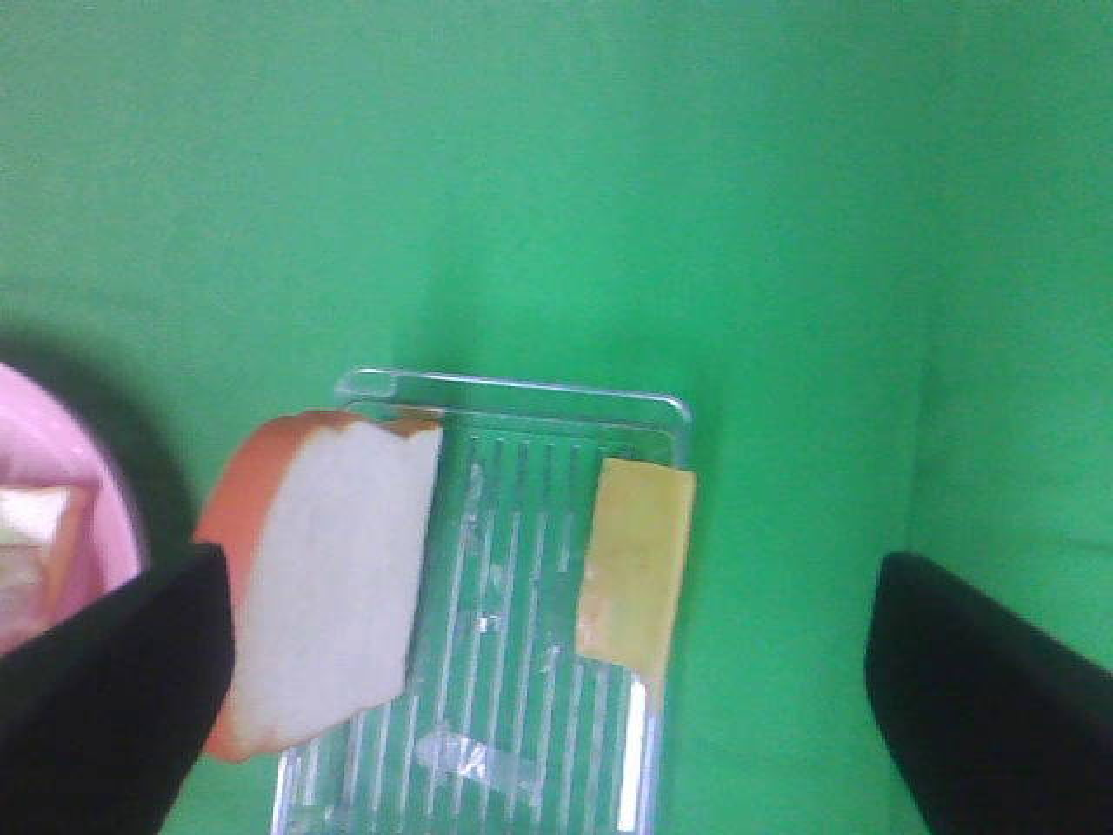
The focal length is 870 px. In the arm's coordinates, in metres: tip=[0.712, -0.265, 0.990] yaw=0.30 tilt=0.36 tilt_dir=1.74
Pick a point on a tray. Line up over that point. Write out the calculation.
Tray: pixel (512, 734)
Spot straight below the gripper: (513, 456)
Offset right in the image ≈ 0.000 m
Offset up in the image ≈ -0.113 m
Image right, in the arm's axes = (cos(yaw), sin(yaw)) = (cos(0.30), sin(0.30)) = (0.955, 0.296)
Image up, in the arm's axes = (-sin(yaw), cos(yaw)) = (-0.296, 0.955)
Move = offset right × image right + offset up × image up = 0.000 × (0.955, 0.296) + (-0.113) × (-0.296, 0.955) = (0.033, -0.108) m
New position = tip + move = (0.712, -0.265) + (0.033, -0.108) = (0.745, -0.373) m
Length of the move = √(0.033² + (-0.108)²) = 0.113 m
Lined up before moving (within 0.02 m)? 0.113 ≥ 0.02, so no
